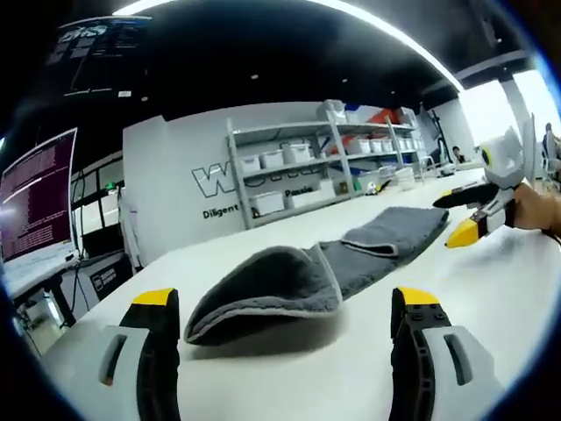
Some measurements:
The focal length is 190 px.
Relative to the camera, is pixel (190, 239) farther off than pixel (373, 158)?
no

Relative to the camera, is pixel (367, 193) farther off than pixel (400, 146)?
no

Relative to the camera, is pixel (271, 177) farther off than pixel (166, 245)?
yes

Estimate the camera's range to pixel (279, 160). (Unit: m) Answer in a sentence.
The estimated depth of pixel (279, 160) from the camera is 2.39 m.

